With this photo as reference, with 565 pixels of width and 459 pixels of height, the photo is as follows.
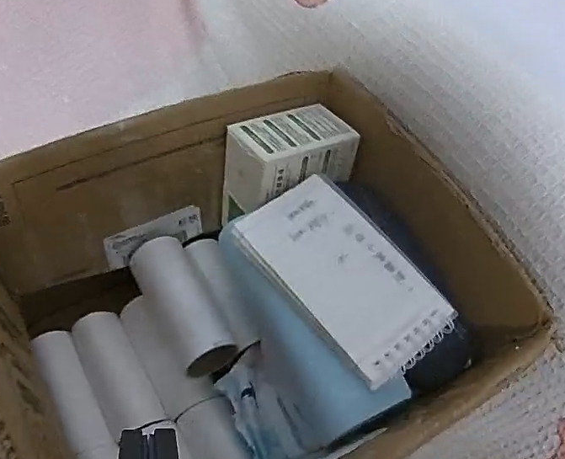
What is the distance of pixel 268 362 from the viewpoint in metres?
0.35

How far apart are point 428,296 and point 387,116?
139mm

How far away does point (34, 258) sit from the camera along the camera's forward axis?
353 mm

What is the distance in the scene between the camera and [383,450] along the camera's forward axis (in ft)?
0.78

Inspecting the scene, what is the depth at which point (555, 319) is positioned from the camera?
0.29m

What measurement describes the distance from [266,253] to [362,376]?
3.92 inches

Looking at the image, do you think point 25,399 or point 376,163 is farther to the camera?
point 376,163

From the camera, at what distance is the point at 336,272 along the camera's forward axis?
0.33 metres

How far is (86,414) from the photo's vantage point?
1.124 ft

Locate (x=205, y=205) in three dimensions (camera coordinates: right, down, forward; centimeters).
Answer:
(-6.2, -2.0, 41.5)

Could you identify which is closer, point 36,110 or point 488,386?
point 488,386

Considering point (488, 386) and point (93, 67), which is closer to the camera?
point (488, 386)

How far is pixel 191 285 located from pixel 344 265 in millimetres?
122

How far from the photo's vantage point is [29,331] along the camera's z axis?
0.38 m

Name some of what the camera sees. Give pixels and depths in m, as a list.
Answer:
- cardboard box (456, 200): 0.341 m
- white notepad (345, 279): 0.325 m

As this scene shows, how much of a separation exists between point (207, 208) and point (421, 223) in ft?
0.56

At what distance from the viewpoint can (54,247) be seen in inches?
14.09

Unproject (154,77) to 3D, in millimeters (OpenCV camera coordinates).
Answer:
(-155, -200, 635)
